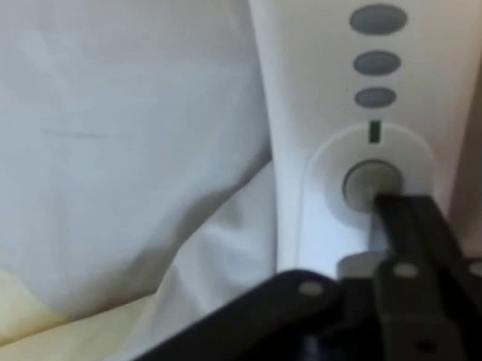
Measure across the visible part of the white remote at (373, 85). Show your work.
Real size ≈ 4.8 cm
Endpoints: (266, 98), (477, 73)
Size in the image = sqrt((477 - 266)^2 + (98 - 73)^2) = 212 px
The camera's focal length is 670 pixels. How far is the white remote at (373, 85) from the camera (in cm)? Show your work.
Distance from the camera = focal length * real size / size in the image = 670 * 4.8 / 212 = 15.2 cm
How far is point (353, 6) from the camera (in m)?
0.143
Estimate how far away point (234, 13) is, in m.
0.165
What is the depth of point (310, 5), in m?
0.144
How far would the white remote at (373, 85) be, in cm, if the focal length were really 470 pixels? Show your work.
Distance from the camera = focal length * real size / size in the image = 470 * 4.8 / 212 = 10.6 cm
